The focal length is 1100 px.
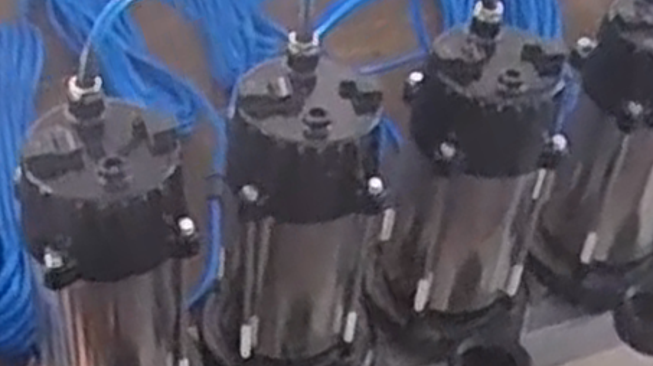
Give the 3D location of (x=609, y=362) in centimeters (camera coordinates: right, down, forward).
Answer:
(38.4, 24.4, 150.7)

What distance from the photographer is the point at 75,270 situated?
0.596 metres

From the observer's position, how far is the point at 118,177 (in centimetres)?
57.9

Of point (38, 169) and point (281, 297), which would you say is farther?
point (281, 297)

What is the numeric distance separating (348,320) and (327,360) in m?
0.033

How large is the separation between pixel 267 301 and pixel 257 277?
4.9 cm

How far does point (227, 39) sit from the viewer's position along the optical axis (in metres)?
0.945

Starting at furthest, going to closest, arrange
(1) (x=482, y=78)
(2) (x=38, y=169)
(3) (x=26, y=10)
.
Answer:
(3) (x=26, y=10) > (1) (x=482, y=78) > (2) (x=38, y=169)

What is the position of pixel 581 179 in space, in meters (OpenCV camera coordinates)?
(0.186, -0.003, 0.807)

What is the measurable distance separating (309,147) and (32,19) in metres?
0.508

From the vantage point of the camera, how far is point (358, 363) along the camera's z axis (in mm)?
763

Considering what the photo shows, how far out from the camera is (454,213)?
2.482 ft

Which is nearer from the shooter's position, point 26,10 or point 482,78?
point 482,78

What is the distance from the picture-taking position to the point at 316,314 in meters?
0.740

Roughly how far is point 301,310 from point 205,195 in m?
0.193

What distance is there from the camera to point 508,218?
762 millimetres

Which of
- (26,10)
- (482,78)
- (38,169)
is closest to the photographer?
(38,169)

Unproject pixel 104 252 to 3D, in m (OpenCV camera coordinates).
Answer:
(-0.121, 0.038, 0.599)

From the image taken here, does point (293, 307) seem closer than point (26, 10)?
Yes

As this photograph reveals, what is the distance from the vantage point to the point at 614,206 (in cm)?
80.7

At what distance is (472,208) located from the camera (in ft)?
2.487

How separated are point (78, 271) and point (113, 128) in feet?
0.268
